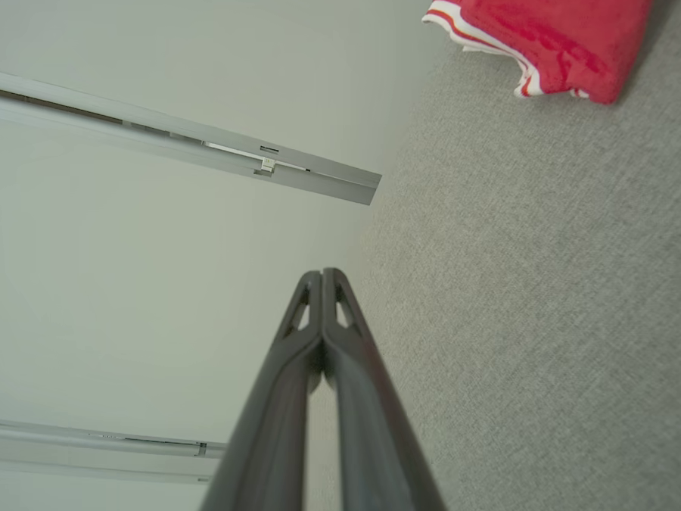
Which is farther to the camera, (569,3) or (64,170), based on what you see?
(64,170)

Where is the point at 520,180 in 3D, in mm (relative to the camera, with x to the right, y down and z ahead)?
(98, -41, 213)

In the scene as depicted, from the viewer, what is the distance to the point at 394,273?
1.084 ft

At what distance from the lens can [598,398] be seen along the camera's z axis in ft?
0.50

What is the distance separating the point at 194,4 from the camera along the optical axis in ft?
1.79

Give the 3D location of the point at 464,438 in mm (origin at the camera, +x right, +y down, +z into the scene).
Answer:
(69, 102, 213)

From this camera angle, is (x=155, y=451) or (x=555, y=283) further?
(x=155, y=451)

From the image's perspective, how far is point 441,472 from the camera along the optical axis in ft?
0.73

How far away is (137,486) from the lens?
1.14 metres

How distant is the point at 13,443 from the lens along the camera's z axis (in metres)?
1.04

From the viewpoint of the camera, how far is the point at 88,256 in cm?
74.9

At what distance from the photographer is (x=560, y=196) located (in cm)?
18.6

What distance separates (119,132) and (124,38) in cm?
15.3

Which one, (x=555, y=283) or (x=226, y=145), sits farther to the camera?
(x=226, y=145)

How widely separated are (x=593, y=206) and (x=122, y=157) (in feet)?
2.30

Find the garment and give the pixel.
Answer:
(552, 32)

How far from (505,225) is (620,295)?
2.87 inches

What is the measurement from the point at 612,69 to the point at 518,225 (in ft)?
0.26
